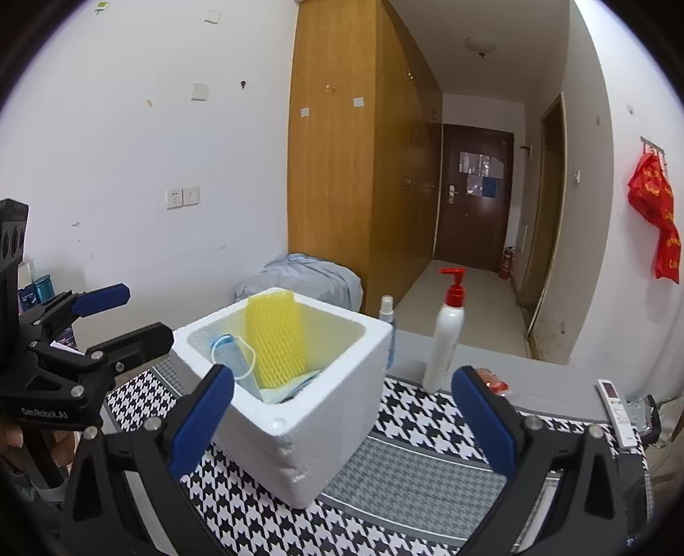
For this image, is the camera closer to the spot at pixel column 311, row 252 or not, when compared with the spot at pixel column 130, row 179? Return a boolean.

False

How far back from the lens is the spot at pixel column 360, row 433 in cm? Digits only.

27

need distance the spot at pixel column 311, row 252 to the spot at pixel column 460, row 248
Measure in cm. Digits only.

269

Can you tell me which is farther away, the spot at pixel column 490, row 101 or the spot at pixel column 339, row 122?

spot at pixel column 490, row 101

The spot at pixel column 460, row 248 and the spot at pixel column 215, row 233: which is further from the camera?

spot at pixel column 460, row 248

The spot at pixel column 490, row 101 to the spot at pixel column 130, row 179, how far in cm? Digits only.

409

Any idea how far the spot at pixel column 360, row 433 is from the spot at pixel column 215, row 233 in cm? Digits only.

124

